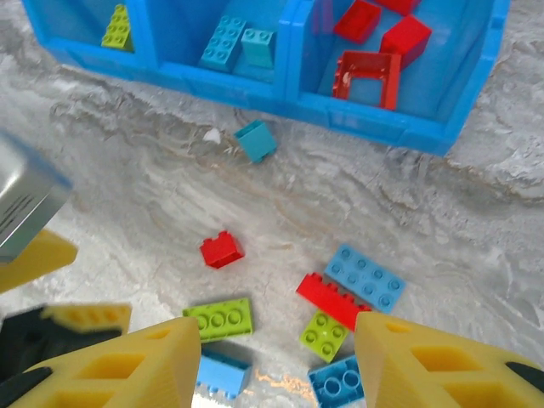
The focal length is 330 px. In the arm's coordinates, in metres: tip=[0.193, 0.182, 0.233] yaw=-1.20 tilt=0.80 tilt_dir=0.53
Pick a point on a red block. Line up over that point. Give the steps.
Red block: pixel (341, 306)
Where the gripper would land: (315, 325)
Offset right in the image ~ 0.023 m
Offset up in the image ~ 0.014 m
Image right, in the arm's axes = (cos(yaw), sin(yaw)) = (cos(-1.20), sin(-1.20)) = (0.362, -0.932)
Image up, in the arm's axes = (-sin(yaw), cos(yaw)) = (0.932, 0.362)
Move = offset right * image right + offset up * image up = 0.023 * (0.362, -0.932) + 0.014 * (0.932, 0.362) = (0.021, -0.016) m
Goal = tip + move = (0.193, 0.182) + (0.021, -0.016) = (0.214, 0.166) m
Length of the move = sqrt(0.021**2 + (-0.016)**2) = 0.026 m
Already lined up (within 0.02 m)? 0.026 >= 0.02, so no
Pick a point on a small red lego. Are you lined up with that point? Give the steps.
Small red lego: pixel (355, 64)
Where the gripper would land: (315, 325)
Offset right in the image ~ 0.059 m
Offset up in the image ~ 0.260 m
Image right, in the arm's axes = (cos(yaw), sin(yaw)) = (cos(-1.20), sin(-1.20)) = (0.362, -0.932)
Image up, in the arm's axes = (-sin(yaw), cos(yaw)) = (0.932, 0.362)
Move = offset right * image right + offset up * image up = 0.059 * (0.362, -0.932) + 0.260 * (0.932, 0.362) = (0.264, 0.039) m
Goal = tip + move = (0.193, 0.182) + (0.264, 0.039) = (0.457, 0.221) m
Length of the move = sqrt(0.264**2 + 0.039**2) = 0.267 m
Lined up (within 0.02 m)? 0.267 >= 0.02, so no
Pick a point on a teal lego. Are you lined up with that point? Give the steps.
Teal lego: pixel (257, 42)
Where the gripper would land: (315, 325)
Offset right in the image ~ -0.041 m
Offset up in the image ~ 0.283 m
Image right, in the arm's axes = (cos(yaw), sin(yaw)) = (cos(-1.20), sin(-1.20)) = (0.362, -0.932)
Image up, in the arm's axes = (-sin(yaw), cos(yaw)) = (0.932, 0.362)
Move = offset right * image right + offset up * image up = -0.041 * (0.362, -0.932) + 0.283 * (0.932, 0.362) = (0.249, 0.141) m
Goal = tip + move = (0.193, 0.182) + (0.249, 0.141) = (0.442, 0.323) m
Length of the move = sqrt(0.249**2 + 0.141**2) = 0.286 m
Lined up (within 0.02 m)? 0.286 >= 0.02, so no
